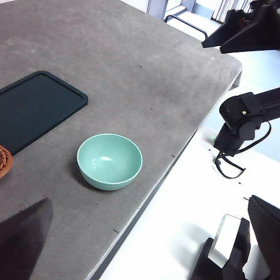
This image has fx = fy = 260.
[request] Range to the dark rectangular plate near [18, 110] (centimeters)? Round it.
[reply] 60 centimetres
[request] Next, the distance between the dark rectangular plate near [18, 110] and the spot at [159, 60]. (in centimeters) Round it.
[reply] 48 centimetres
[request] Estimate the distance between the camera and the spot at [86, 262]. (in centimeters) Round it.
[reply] 41 centimetres
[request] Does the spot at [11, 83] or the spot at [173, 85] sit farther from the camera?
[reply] The spot at [173, 85]
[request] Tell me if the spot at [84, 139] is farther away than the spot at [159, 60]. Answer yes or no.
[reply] No
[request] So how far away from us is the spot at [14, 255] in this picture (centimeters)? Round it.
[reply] 10 centimetres
